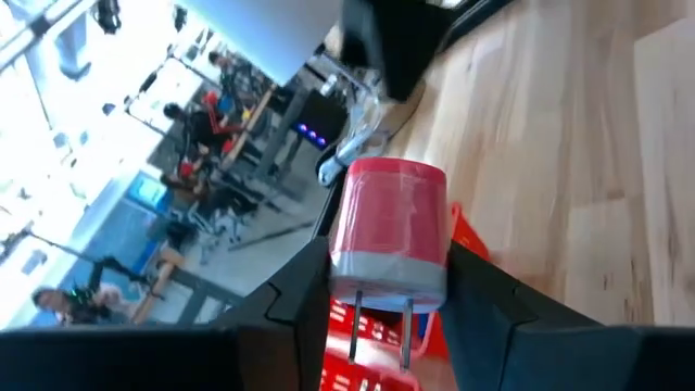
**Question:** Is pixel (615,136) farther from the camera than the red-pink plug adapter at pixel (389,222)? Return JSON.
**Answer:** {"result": true}

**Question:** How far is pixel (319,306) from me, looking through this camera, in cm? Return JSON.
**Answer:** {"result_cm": 8.2}

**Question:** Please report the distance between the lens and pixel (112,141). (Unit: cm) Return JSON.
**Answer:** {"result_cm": 395.2}

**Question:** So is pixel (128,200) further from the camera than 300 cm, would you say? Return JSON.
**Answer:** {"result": true}

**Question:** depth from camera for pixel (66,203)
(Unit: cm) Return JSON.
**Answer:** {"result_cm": 379.7}

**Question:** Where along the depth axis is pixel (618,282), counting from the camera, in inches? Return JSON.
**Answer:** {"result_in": 7.8}

